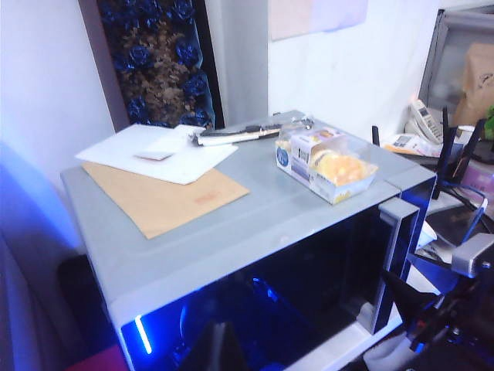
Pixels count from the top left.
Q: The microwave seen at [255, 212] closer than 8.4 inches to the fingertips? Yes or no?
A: no
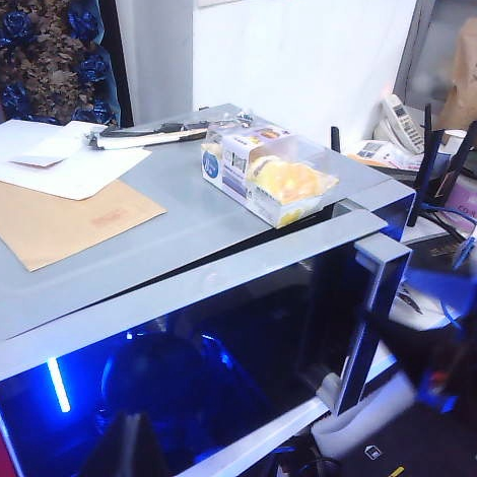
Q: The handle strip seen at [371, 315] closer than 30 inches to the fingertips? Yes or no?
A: yes
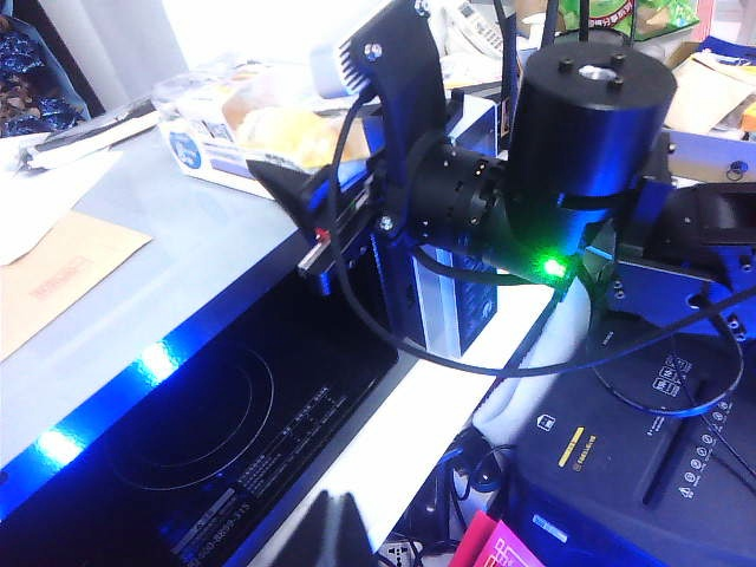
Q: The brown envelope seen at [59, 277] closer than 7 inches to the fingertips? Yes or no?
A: no
